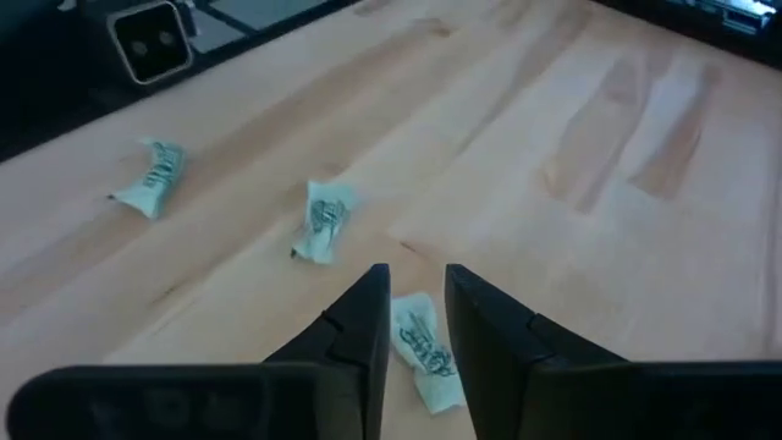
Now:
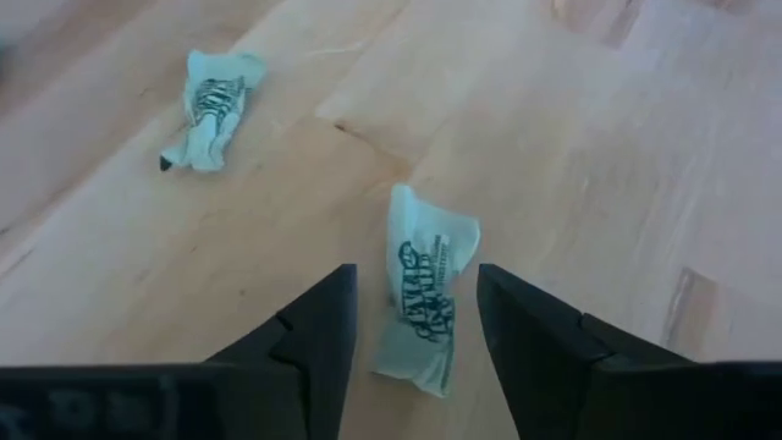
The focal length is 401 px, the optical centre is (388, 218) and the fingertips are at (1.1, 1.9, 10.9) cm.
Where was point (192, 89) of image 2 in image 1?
[310, 207]
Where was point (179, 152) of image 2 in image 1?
[304, 248]
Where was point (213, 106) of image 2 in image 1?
[327, 221]
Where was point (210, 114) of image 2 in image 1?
[326, 226]
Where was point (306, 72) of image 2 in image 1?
[382, 203]
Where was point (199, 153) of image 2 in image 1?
[319, 251]
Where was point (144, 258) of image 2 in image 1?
[274, 315]
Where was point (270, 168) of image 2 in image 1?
[356, 266]
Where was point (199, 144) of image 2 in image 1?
[318, 245]
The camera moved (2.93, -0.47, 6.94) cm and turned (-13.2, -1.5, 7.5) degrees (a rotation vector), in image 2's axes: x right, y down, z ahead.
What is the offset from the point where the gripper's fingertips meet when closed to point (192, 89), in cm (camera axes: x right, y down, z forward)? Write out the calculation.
In image 1: (310, 207)
Lens distortion: small
Without the rotation = (310, 207) rotated by (13.2, 1.5, -7.5) degrees = (312, 123)
Parallax in x = 312 - 192 = 120 px
Pixels from centre = 312 - 388 = -76 px
Depth = (focal length · move right - pixels from centre · move ahead) / parallax = (401 · 2.93 - (-76) · 6.94) / 120 = (1174.93 - (-527.44)) / 120 = 1702.37 / 120 = 14.2 cm
Right of the camera = (x - centre x) · depth / focal length = (192 - 388) · 14.2 / 401 = -6.9 cm
Down from the camera = (y - centre y) · depth / focal length = (89 - 218) · 14.2 / 401 = -4.6 cm
Offset = (right, down, depth) - fingertips = (-6.9, -4.6, 14.2) - (1.1, 1.9, 10.9) = (-8.0, -6.5, 3.3) cm
Between the fingers? no
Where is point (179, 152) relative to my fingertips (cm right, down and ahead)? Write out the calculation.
In image 1: (304, 248)
Lens distortion: small
Without the rotation = (304, 248) rotated by (13.2, 1.5, -7.5) degrees = (313, 166)
Parallax in x = 313 - 179 = 134 px
Pixels from centre = 313 - 388 = -75 px
Depth = (focal length · move right - pixels from centre · move ahead) / parallax = (401 · 2.93 - (-75) · 6.94) / 134 = (1174.93 - (-520.5)) / 134 = 1695.43 / 134 = 12.7 cm
Right of the camera = (x - centre x) · depth / focal length = (179 - 388) · 12.7 / 401 = -6.6 cm
Down from the camera = (y - centre y) · depth / focal length = (152 - 218) · 12.7 / 401 = -2.1 cm
Offset = (right, down, depth) - fingertips = (-6.6, -2.1, 12.7) - (1.1, 1.9, 10.9) = (-7.7, -4.0, 1.8) cm
Between the fingers? no
